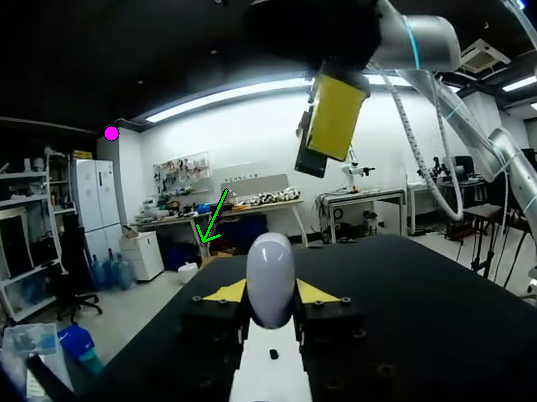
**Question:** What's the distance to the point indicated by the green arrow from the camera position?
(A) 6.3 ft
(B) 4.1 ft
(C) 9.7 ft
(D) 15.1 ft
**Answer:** (C)

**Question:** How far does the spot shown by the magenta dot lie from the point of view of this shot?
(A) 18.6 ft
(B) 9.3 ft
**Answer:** (B)

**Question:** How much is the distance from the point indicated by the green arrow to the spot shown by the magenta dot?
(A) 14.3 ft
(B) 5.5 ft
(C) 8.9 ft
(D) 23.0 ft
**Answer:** (C)

